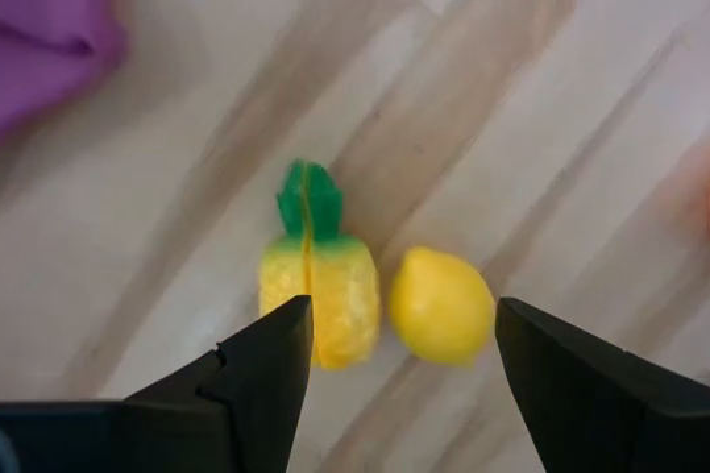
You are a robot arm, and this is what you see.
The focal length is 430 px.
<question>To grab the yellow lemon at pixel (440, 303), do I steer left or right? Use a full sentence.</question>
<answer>In this image, the yellow lemon at pixel (440, 303) sits on the gripper's right.</answer>
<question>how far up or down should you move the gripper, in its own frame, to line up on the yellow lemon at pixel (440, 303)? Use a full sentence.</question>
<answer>In the tool frame, the vertical correction needed to align with the yellow lemon at pixel (440, 303) is 4.1cm down.</answer>
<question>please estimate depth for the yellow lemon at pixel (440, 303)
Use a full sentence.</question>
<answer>The distance between the camera and the yellow lemon at pixel (440, 303) comes out to 20.2cm.</answer>
